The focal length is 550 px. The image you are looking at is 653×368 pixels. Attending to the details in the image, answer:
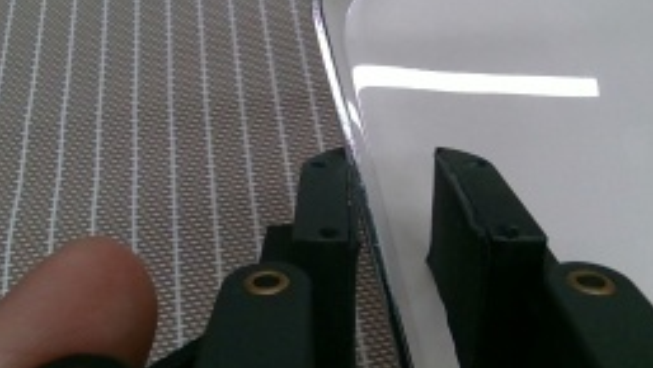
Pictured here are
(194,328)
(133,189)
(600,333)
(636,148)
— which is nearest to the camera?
(600,333)

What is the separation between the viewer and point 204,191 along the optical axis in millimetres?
183

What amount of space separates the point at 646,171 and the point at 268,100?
125mm

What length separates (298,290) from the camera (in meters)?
0.07

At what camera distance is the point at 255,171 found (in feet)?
0.61

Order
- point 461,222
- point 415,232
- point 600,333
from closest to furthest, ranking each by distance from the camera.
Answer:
1. point 600,333
2. point 461,222
3. point 415,232

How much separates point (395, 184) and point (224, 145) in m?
0.09

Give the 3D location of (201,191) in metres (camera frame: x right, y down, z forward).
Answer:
(-0.041, 0.002, 0.183)

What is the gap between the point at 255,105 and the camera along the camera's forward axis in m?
0.20

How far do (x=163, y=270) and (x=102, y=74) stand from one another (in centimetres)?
8.5

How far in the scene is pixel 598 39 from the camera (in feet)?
0.48

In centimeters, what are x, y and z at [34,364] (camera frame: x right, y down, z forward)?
(-3.3, 2.0, 6.3)

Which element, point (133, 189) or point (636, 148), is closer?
point (636, 148)

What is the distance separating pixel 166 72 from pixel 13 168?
0.06 m

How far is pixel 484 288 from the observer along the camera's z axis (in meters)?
0.07

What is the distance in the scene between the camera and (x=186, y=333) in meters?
0.16

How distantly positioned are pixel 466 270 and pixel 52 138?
166 millimetres

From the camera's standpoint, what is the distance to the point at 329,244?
7.5 centimetres

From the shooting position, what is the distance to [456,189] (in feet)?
0.28

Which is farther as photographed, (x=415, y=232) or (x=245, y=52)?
(x=245, y=52)

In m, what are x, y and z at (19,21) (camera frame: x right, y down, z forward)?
(-0.124, -0.066, 0.223)

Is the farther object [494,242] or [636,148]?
[636,148]
